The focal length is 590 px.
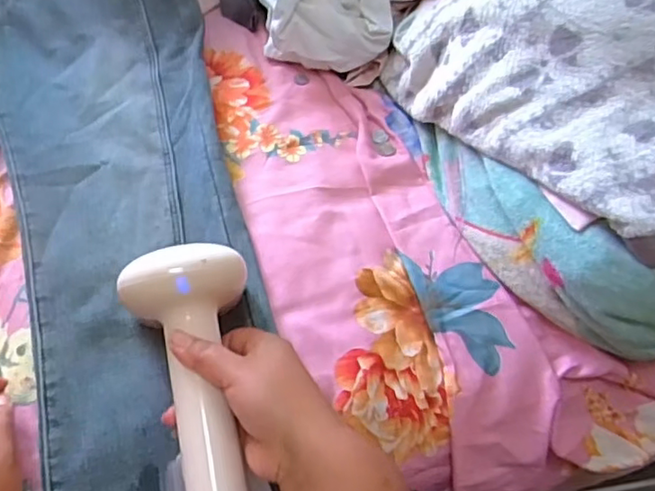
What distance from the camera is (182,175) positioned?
60.8 cm

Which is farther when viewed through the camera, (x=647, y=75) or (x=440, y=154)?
(x=440, y=154)

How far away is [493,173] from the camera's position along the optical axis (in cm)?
55.3

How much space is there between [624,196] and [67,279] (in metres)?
0.468

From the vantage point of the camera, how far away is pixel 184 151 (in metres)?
0.626

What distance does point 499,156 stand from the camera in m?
0.545

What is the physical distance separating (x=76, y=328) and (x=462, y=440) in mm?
350

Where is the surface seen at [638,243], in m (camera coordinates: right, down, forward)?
(0.229, -0.002, 0.439)

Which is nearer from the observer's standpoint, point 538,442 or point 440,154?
point 538,442

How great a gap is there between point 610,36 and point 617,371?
291 millimetres

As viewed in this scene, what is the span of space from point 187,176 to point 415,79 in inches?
10.54

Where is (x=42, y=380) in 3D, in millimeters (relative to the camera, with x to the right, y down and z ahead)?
(-230, 108, 486)

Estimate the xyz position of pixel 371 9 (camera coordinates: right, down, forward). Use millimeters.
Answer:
(52, -283, 695)

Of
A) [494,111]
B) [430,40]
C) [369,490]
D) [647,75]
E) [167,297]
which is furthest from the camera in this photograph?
[430,40]

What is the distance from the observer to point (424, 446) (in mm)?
532

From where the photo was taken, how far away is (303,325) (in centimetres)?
53.5

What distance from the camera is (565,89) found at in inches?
20.05

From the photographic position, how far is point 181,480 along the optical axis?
0.408 meters

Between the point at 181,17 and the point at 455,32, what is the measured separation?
0.332 metres

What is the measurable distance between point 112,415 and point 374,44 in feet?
1.607

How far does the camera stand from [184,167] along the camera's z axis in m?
0.613

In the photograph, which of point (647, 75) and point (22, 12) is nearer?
point (647, 75)

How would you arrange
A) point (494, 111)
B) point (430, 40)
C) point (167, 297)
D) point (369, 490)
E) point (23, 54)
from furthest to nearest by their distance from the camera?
point (23, 54), point (430, 40), point (494, 111), point (167, 297), point (369, 490)
